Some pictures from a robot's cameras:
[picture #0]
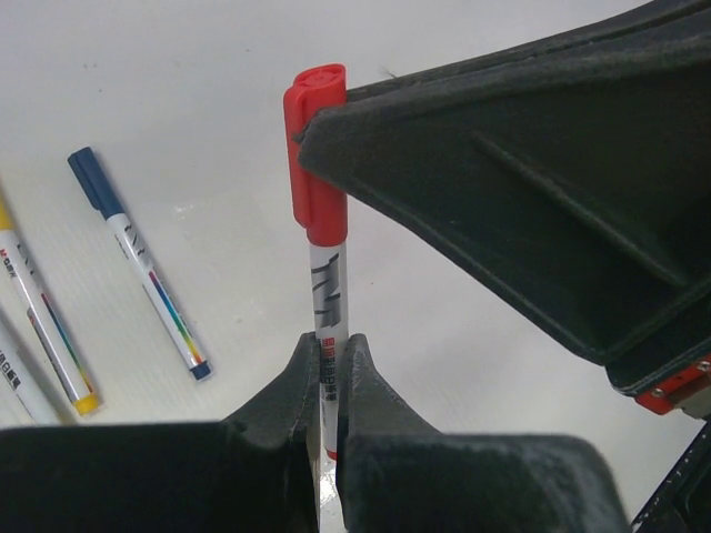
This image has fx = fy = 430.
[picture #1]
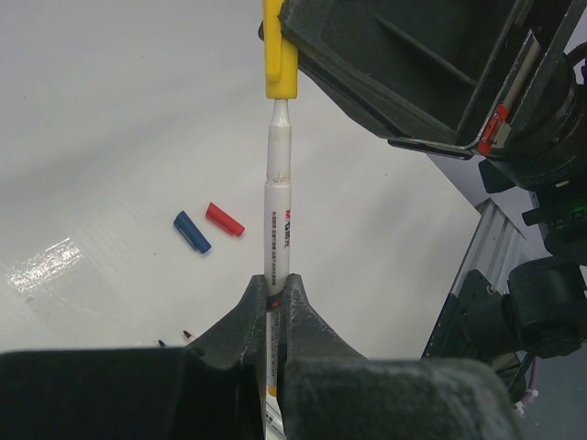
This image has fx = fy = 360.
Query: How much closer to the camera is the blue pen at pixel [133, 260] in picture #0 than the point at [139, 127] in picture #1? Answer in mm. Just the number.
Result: 114
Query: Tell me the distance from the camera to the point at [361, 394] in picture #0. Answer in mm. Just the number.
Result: 92
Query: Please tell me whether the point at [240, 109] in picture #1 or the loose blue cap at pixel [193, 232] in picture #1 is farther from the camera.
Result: point at [240, 109] in picture #1
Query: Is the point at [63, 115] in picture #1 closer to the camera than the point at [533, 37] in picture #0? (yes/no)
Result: yes
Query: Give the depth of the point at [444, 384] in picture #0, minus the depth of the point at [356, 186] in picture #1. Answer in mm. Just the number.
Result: -183
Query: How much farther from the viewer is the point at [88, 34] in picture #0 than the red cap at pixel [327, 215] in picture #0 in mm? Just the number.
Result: 142
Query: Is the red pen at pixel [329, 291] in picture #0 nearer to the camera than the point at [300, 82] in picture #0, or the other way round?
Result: point at [300, 82] in picture #0
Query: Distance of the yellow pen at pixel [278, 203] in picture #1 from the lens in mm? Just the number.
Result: 123
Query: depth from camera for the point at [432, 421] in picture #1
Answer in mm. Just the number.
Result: 31
